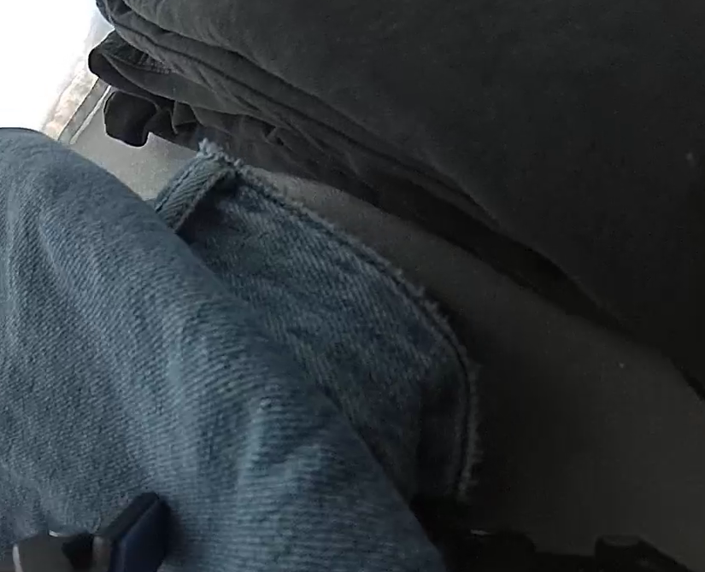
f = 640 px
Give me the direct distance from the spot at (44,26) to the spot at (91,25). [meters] 0.031 m
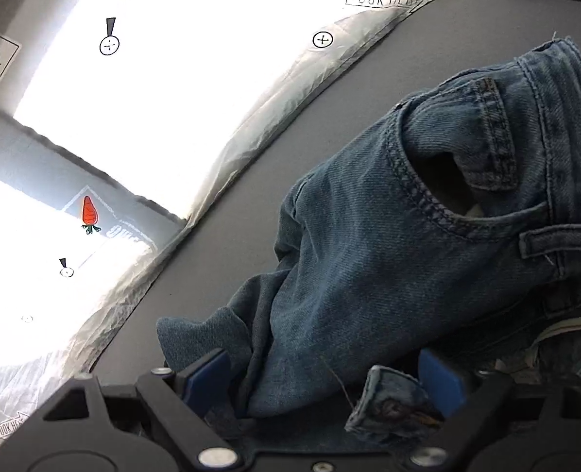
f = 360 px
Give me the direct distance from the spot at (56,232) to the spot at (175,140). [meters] 0.263 m
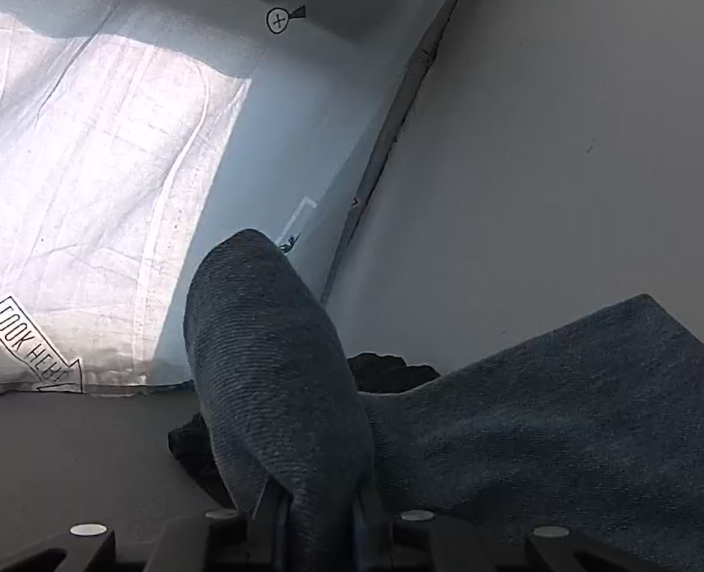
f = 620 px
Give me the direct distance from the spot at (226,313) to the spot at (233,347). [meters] 0.009 m
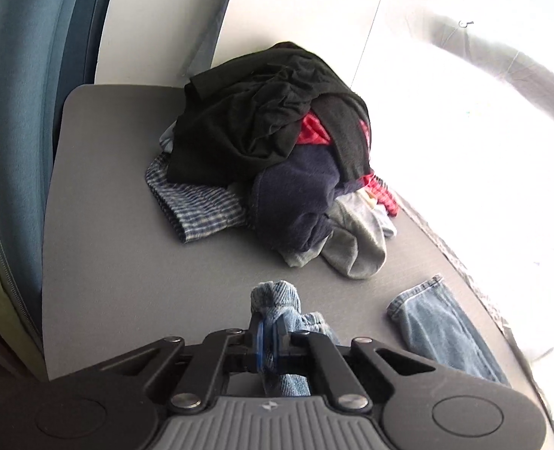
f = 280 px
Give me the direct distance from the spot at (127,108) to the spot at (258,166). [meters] 0.367 m
